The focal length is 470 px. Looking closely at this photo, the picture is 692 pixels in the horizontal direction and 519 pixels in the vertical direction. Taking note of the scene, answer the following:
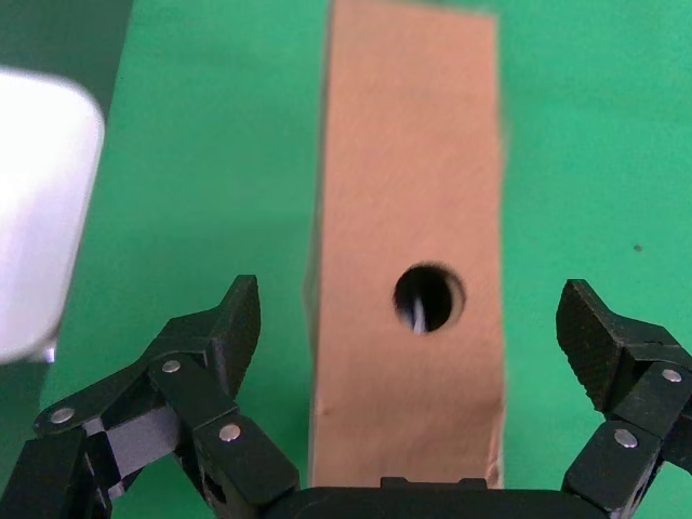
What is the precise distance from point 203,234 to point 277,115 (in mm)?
110

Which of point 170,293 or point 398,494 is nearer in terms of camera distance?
point 398,494

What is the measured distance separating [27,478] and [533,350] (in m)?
0.339

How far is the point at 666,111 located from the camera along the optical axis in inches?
15.05

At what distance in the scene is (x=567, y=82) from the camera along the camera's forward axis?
1.281 feet

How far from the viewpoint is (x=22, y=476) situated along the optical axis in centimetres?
7.8

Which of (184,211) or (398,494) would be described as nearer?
(398,494)

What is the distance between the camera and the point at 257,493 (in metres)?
0.071

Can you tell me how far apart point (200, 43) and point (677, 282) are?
43.0 cm

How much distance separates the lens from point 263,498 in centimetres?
7.1

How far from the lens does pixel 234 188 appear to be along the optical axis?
368 millimetres

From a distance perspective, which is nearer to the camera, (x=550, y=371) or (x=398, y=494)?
(x=398, y=494)

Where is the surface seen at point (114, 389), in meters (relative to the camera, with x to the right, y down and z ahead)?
(-0.047, 0.026, 0.099)

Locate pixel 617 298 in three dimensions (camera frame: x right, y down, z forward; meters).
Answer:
(0.215, 0.031, 0.355)

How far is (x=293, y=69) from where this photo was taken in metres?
0.385

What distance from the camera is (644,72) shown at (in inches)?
15.33

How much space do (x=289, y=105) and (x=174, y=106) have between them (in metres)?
0.089
